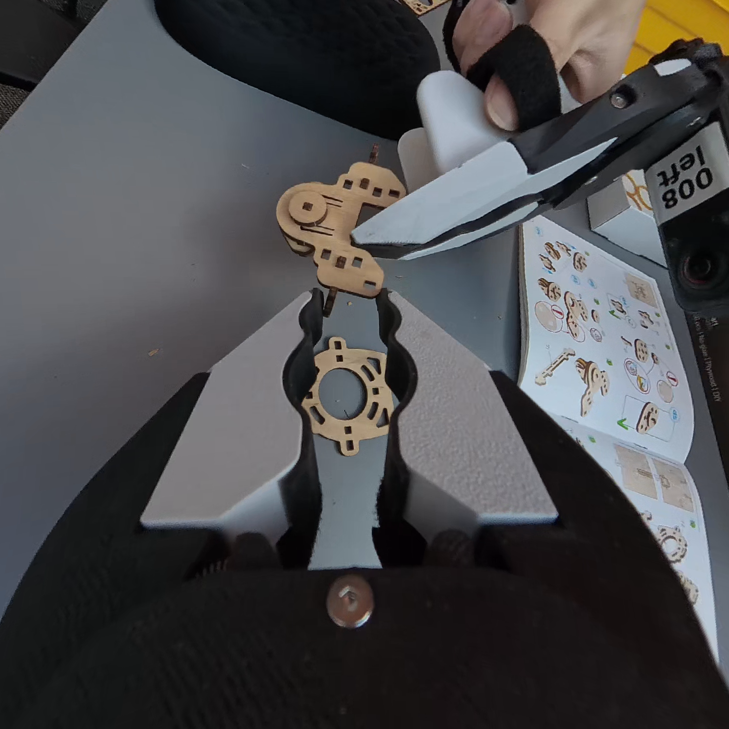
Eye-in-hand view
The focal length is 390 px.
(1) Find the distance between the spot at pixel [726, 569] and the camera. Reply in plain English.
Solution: Relative to the camera, the spot at pixel [726, 569] sits at a depth of 260 mm.
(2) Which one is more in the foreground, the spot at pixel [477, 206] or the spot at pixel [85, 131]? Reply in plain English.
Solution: When the spot at pixel [477, 206] and the spot at pixel [85, 131] are compared by distance to the camera, the closer is the spot at pixel [477, 206].
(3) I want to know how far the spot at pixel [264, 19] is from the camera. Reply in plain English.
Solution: From where the picture was taken, the spot at pixel [264, 19] is about 204 mm away.
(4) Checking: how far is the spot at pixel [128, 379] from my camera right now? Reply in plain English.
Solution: Relative to the camera, the spot at pixel [128, 379] sits at a depth of 150 mm.
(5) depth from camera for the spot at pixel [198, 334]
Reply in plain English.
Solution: Measured from the camera, the spot at pixel [198, 334] is 165 mm away.
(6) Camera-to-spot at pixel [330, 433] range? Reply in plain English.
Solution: In this image, the depth of the spot at pixel [330, 433] is roughly 176 mm.
